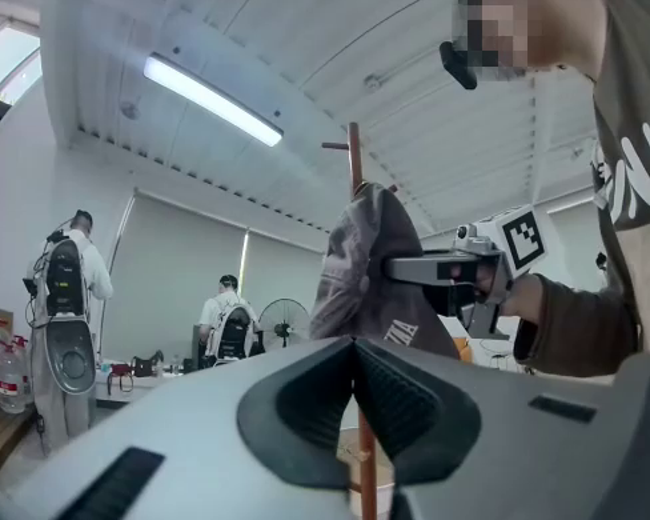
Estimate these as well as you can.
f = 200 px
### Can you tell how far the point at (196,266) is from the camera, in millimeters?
2767 mm

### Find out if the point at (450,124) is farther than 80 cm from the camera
yes

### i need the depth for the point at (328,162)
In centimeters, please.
227.4 cm

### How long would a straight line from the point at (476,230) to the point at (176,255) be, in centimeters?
331.5 cm

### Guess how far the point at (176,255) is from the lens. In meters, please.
2.585 m

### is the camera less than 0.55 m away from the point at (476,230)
yes

